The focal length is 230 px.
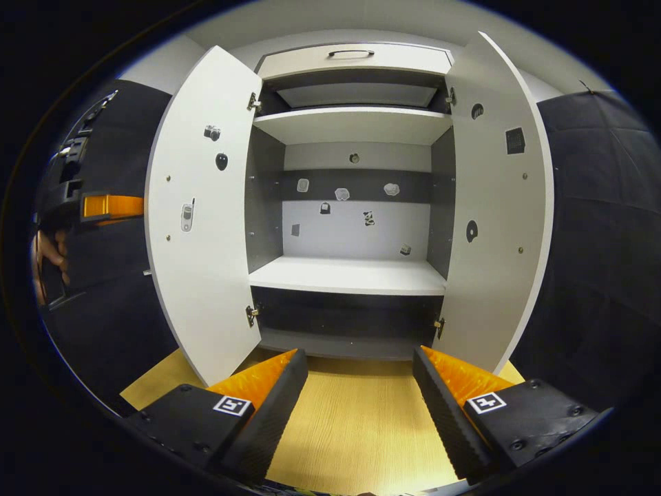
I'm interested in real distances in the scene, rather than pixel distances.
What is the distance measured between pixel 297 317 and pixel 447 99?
83.9cm

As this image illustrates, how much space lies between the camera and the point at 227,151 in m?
0.39

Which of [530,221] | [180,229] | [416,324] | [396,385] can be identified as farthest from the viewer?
[416,324]

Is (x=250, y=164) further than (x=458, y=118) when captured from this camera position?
Yes

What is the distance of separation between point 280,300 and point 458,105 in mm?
887

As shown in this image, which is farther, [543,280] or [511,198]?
[543,280]

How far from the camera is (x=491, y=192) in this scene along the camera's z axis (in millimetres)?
252

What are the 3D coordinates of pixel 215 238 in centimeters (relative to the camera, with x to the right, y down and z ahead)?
(-22.6, -2.3, 39.3)

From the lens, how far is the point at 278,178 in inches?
27.29

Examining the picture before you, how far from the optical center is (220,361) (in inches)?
14.50

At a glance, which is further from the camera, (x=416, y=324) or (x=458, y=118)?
(x=416, y=324)

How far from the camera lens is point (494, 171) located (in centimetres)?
23.7

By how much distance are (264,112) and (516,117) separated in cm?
60.3

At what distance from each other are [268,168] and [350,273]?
1.381 ft

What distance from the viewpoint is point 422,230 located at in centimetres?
69.1

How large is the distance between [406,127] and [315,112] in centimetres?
24.5

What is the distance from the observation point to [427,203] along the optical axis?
0.67 m

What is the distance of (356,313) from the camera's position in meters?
0.74

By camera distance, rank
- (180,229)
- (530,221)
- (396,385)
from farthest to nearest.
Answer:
(396,385) → (180,229) → (530,221)

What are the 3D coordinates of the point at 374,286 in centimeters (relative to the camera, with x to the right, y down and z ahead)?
(9.8, 9.9, 47.8)

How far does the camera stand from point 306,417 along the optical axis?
380mm

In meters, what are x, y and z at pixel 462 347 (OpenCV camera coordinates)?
(0.231, 0.204, 0.307)

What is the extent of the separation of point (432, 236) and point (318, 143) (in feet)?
1.71
